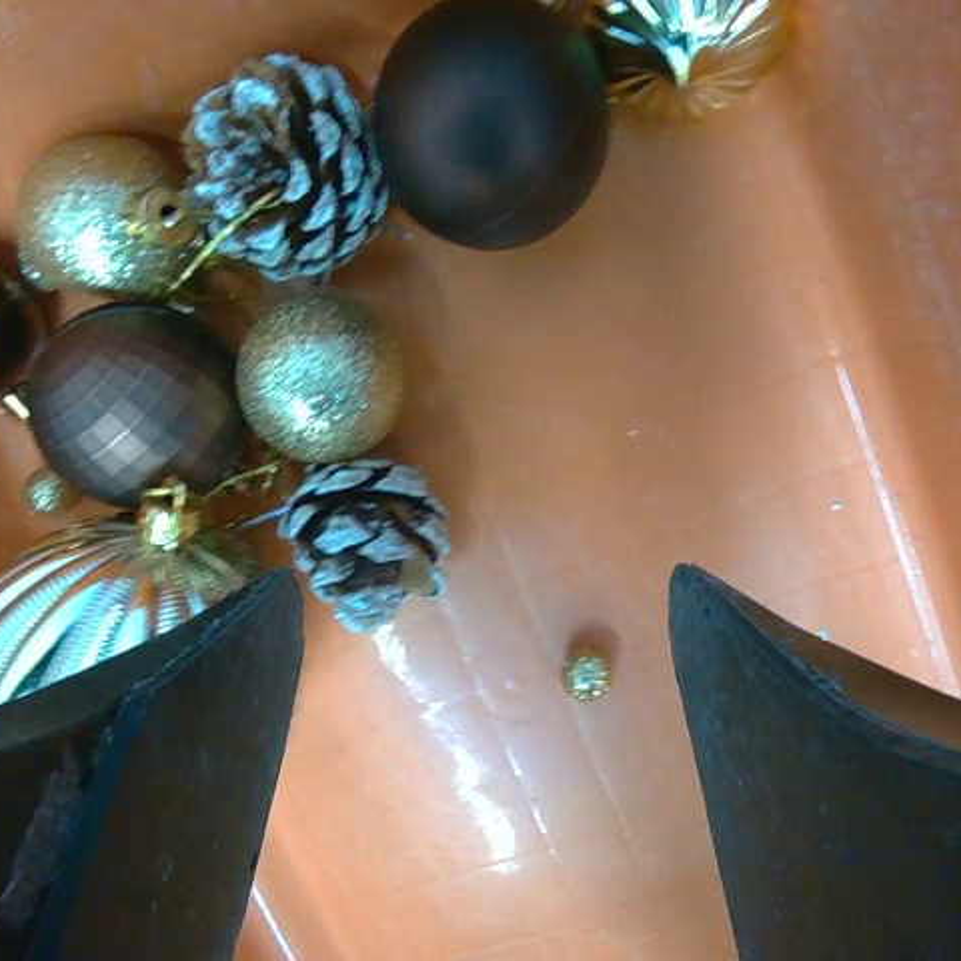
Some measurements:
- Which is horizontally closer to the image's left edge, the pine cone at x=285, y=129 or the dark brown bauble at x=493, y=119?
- the pine cone
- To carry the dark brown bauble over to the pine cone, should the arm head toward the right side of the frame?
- no
